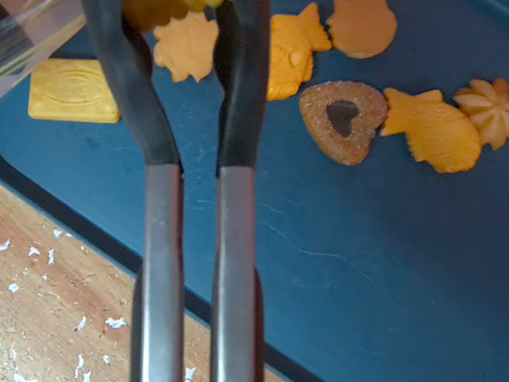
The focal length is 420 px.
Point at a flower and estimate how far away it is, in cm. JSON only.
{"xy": [492, 111], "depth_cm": 25.5}
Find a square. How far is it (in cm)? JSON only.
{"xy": [73, 99], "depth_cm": 25.1}
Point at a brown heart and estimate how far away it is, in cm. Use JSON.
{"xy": [341, 120], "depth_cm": 25.3}
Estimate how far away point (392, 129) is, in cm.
25.7
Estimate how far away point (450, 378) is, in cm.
24.9
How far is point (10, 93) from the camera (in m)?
0.260
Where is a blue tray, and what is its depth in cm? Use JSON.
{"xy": [418, 293], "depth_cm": 25.4}
